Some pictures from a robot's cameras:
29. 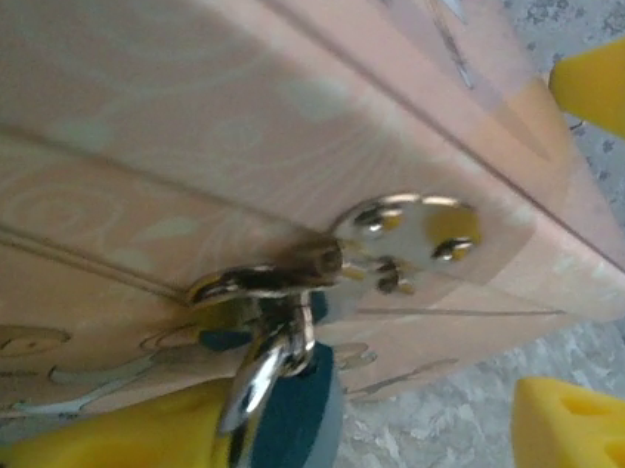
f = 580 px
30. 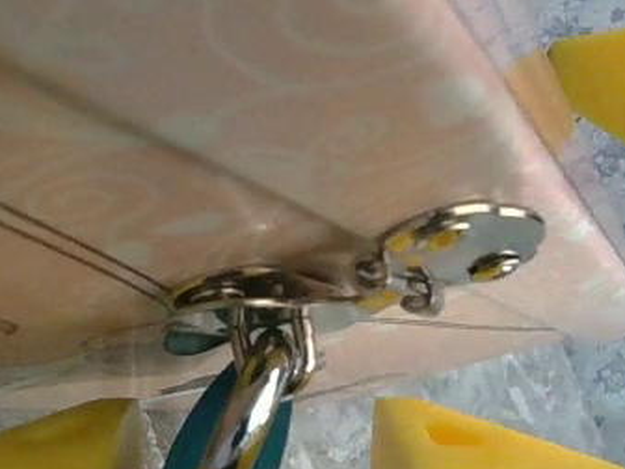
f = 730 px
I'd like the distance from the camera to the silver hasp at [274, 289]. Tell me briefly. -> Somewhere near 82 millimetres.
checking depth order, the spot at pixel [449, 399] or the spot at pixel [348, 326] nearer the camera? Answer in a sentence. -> That would be the spot at pixel [348, 326].
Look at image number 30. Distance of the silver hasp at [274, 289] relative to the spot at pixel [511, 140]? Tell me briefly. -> Just about 30 millimetres.
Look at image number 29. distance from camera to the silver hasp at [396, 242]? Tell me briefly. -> Maybe 66 millimetres.
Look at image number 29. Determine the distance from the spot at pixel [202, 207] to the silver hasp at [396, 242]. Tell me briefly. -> Straight line: 24 millimetres.
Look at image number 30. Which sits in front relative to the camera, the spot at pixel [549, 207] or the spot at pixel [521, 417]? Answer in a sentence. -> The spot at pixel [549, 207] is nearer the lens.
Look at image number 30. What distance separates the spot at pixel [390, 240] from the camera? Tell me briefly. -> 81 millimetres from the camera.
